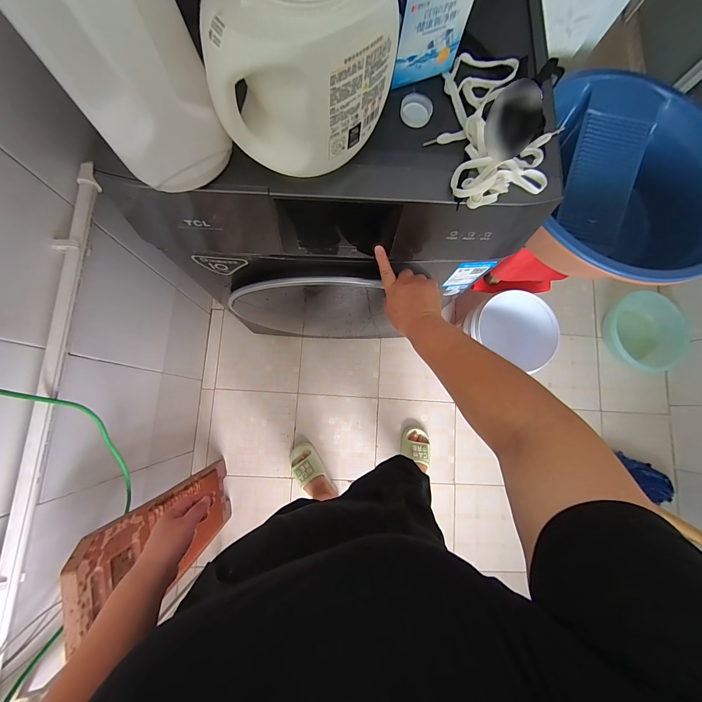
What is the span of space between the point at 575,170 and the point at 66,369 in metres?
1.14

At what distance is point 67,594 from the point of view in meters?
0.49

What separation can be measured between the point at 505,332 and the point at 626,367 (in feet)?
1.91

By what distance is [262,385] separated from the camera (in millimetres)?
1205

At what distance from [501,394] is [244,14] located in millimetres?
387

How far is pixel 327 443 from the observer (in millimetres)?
1196

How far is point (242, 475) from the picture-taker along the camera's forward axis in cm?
115.1

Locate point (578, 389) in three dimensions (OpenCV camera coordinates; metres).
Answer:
(0.933, 0.160, 1.307)

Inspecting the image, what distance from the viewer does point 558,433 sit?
0.27 metres

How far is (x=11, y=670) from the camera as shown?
50.0cm

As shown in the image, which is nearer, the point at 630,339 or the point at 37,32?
the point at 37,32

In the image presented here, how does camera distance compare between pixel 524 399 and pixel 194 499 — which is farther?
pixel 194 499

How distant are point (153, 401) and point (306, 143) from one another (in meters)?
0.80

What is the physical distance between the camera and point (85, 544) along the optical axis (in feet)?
1.74

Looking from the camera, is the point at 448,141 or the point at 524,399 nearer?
the point at 524,399

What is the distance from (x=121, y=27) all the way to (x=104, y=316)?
1.885ft

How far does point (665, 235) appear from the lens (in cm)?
73.7

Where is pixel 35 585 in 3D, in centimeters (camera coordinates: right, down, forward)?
(-52.2, 38.9, 52.8)

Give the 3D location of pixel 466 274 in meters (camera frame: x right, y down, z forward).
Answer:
(0.221, -0.146, 0.608)

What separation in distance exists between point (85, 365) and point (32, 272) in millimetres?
184

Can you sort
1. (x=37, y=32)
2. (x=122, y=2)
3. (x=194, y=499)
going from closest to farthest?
(x=122, y=2) → (x=37, y=32) → (x=194, y=499)

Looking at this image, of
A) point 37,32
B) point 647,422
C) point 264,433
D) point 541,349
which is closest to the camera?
point 37,32

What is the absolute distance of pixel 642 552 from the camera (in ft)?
0.70
